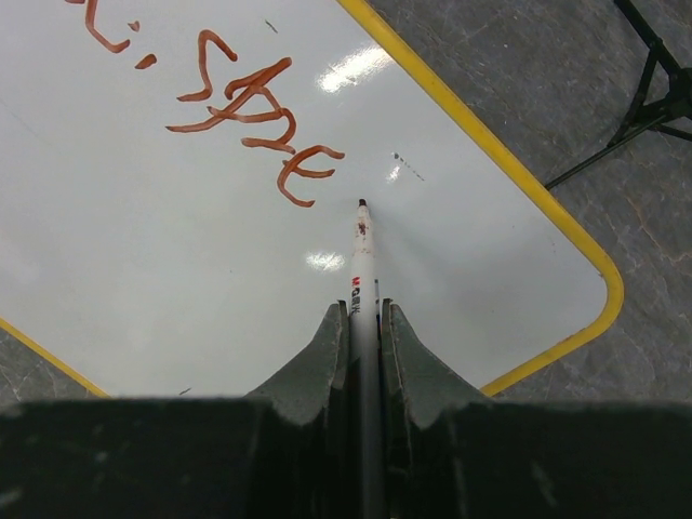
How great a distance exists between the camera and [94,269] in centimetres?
25.0

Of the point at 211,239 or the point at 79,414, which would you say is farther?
the point at 211,239

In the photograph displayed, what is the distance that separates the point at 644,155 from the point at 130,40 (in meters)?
0.41

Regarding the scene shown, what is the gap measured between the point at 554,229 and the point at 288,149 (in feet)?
0.35

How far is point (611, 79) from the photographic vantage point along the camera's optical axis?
39.4 centimetres

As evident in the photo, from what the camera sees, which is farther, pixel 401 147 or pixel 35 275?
pixel 35 275

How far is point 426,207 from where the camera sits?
183mm

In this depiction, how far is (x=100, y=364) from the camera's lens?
0.29 m

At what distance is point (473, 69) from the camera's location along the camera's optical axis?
0.37 m

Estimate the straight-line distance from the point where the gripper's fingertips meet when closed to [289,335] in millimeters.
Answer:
97

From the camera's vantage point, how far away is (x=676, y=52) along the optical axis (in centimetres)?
40.5

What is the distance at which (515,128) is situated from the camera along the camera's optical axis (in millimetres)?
378

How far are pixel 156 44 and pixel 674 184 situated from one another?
1.424 ft

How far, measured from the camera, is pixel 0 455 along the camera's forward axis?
0.113ft

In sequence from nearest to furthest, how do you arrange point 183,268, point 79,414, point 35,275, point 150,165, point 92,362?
1. point 79,414
2. point 150,165
3. point 183,268
4. point 35,275
5. point 92,362

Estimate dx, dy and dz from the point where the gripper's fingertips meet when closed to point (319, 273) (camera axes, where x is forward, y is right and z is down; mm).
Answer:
(63, -19, -11)

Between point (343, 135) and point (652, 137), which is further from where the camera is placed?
point (652, 137)

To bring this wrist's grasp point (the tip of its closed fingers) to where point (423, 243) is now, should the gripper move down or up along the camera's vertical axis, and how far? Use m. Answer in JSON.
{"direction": "up", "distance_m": 0.024}

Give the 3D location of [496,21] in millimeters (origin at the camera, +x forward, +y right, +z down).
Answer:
(374, 124, -195)

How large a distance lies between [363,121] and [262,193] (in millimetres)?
55

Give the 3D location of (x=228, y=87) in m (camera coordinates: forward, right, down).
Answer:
(0.181, -0.044, -0.066)

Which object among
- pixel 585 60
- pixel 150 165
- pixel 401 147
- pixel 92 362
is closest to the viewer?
pixel 401 147

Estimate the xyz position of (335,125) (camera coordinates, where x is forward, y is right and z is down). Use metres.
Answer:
(0.177, -0.004, -0.050)

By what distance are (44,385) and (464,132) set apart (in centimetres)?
31.6

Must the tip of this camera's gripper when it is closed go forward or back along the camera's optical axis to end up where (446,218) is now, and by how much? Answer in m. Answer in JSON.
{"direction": "forward", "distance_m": 0.034}

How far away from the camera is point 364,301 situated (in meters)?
0.14

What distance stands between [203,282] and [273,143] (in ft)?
0.28
